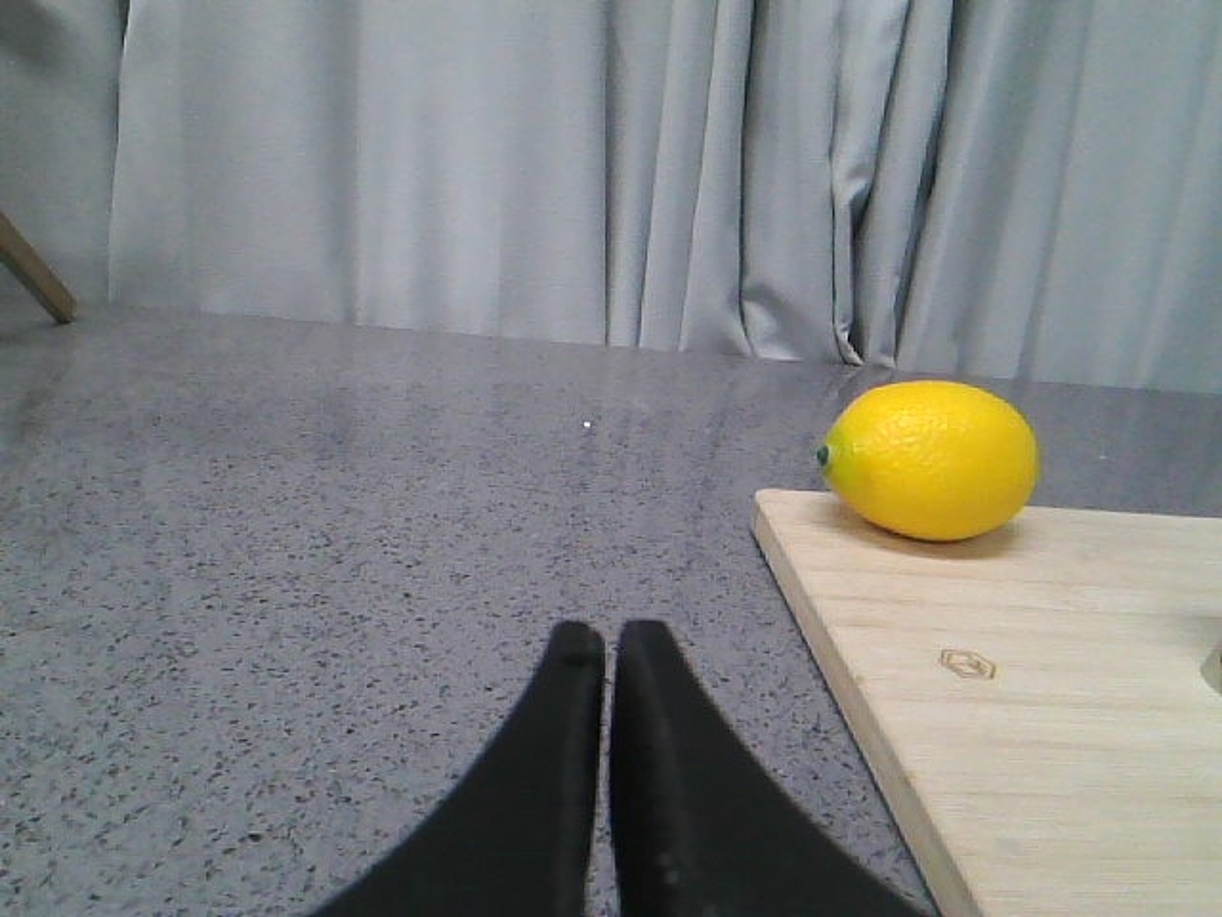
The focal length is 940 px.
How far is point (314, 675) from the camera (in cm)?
29.6
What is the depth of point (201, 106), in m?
0.664
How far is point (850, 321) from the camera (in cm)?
74.0
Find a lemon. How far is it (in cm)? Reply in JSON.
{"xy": [930, 457], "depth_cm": 35.7}
